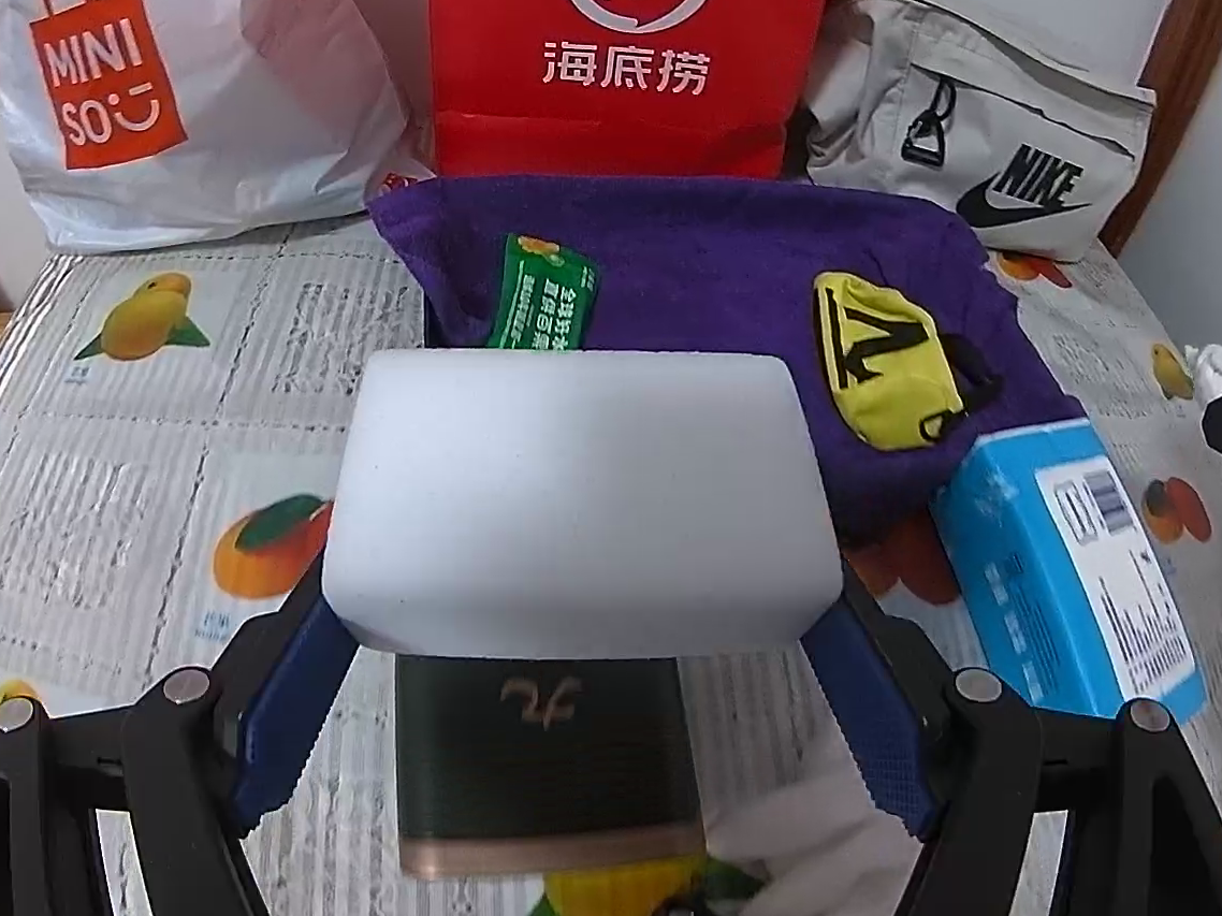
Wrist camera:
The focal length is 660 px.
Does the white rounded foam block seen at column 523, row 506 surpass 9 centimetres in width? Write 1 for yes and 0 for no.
0

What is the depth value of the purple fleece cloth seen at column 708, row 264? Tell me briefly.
The depth is 37.5 centimetres.

